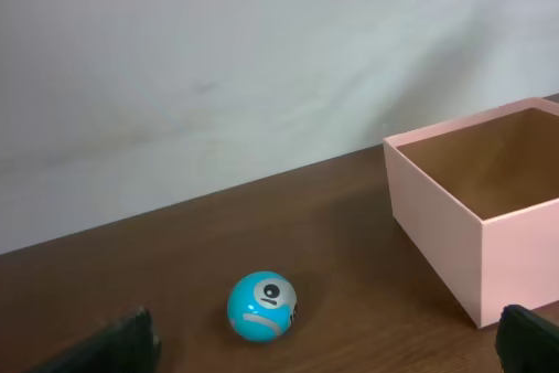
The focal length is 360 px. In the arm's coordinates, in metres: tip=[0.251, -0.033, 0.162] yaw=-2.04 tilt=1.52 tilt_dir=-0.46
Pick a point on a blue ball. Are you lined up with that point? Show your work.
Blue ball: pixel (261, 297)
Spot straight below the gripper: below the picture
Error right in the picture ≈ -0.080 m
Error up in the picture ≈ 0.147 m
Picture right, in the arm's axes = (cos(yaw), sin(yaw)) = (cos(-2.04), sin(-2.04)) = (-0.452, -0.892)
Picture up, in the arm's axes = (-sin(yaw), cos(yaw)) = (0.892, -0.452)
Move = error right × picture right + error up × picture up = -0.080 × (-0.452, -0.892) + 0.147 × (0.892, -0.452) = (0.167, 0.005) m
Goal = tip + move = (0.251, -0.033) + (0.167, 0.005) = (0.418, -0.028) m
Length of the move = √(0.167² + 0.005²) = 0.167 m
Lined up (within 0.02 m)? 0.167 ≥ 0.02, so no
